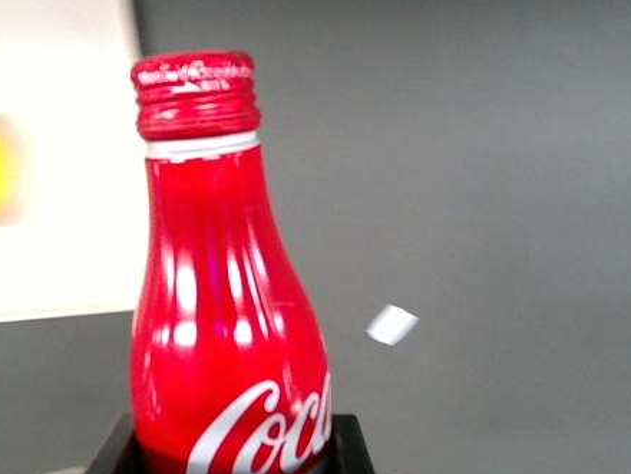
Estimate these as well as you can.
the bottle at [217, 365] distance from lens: 117 mm
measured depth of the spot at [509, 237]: 399 mm
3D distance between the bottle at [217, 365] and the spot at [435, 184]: 302 mm
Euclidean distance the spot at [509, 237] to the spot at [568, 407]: 135 mm
